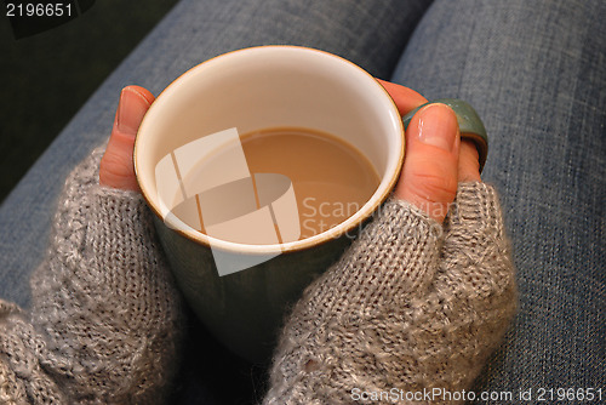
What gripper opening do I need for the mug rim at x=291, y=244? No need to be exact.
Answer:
Approx. 93 mm.
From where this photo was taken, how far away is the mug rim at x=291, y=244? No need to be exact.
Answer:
Approx. 307 mm.
